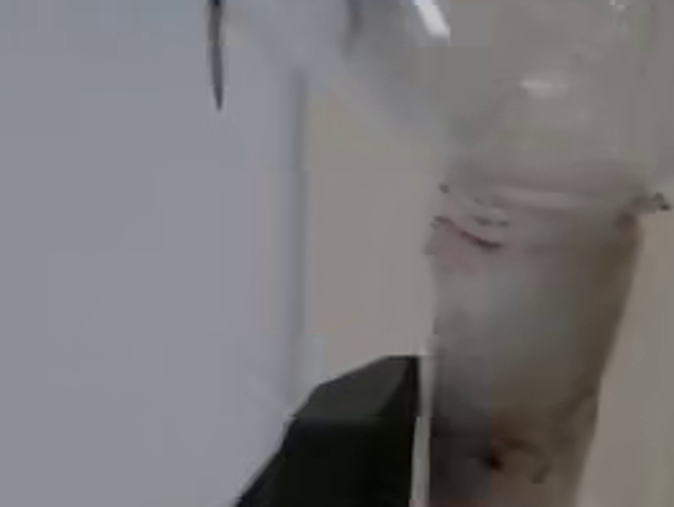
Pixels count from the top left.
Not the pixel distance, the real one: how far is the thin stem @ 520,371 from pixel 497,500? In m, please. Approx. 0.014 m
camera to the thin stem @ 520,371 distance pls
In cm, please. Approx. 8.8 cm
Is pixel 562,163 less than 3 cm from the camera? No
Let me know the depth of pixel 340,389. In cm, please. Approx. 8.7 cm
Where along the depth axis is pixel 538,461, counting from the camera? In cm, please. Approx. 9.3 cm
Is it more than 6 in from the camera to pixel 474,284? No
